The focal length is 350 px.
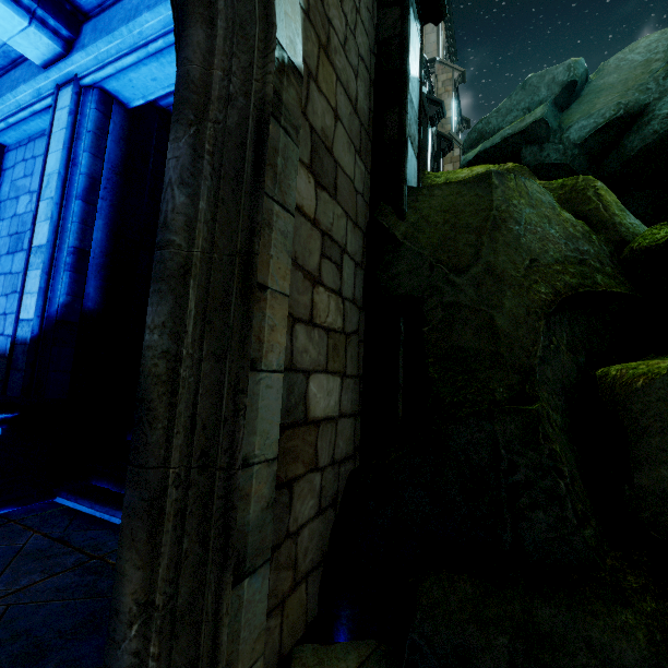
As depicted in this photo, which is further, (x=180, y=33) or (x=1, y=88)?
(x=1, y=88)

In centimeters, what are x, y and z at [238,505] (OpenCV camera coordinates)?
(-42, 76, 154)

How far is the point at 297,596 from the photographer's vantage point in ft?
7.10

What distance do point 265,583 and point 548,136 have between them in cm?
1431

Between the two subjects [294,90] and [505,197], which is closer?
[294,90]

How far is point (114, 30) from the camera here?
4.27 meters

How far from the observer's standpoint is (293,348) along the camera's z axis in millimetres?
2124

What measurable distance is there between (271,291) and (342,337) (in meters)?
1.10

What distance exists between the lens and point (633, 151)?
10259 mm

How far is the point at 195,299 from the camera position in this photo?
1.55 metres

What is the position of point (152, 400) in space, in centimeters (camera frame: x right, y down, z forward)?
(-76, 28, 146)

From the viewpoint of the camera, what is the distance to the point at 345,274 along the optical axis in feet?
9.41

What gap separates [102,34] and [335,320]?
16.5 ft

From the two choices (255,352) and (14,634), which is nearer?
(255,352)

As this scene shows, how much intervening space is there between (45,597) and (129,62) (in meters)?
5.71

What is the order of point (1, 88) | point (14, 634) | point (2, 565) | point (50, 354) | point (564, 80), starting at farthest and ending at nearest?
point (564, 80), point (1, 88), point (50, 354), point (2, 565), point (14, 634)

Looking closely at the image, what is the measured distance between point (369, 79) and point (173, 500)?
3.94 m

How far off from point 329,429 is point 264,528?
3.07 feet

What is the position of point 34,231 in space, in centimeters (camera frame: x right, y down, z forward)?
(-409, -139, 472)

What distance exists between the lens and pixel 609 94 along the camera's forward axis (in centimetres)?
1054

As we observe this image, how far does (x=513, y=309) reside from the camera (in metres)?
2.57

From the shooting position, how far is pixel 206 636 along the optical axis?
4.64 feet

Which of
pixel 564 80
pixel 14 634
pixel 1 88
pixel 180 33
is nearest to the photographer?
pixel 180 33
